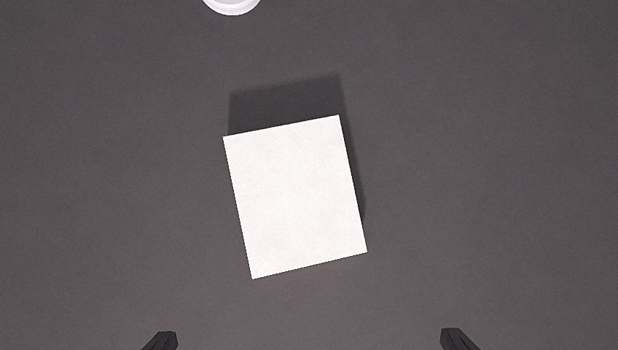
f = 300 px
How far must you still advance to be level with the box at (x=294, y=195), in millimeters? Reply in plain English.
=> The forward offset of the box at (x=294, y=195) from the gripper's fingertips along the gripper's pointing direction is 284 mm.
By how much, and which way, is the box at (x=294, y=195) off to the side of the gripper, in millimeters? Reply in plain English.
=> The TCP must translate sideways to align with the box at (x=294, y=195), by 15 mm left.
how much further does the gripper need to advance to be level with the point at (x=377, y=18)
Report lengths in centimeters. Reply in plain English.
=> Depth-wise, along the approach, the point at (x=377, y=18) lies in front of the fingers by 41.2 cm.
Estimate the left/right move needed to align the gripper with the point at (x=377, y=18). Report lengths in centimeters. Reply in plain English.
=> The sideways correction needed to align the end effector with the point at (x=377, y=18) is 9.9 cm right.
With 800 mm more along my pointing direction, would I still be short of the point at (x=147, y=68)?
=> no
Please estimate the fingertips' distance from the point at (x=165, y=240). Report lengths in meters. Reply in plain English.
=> The point at (x=165, y=240) sits 0.367 m from the gripper's fingertips.
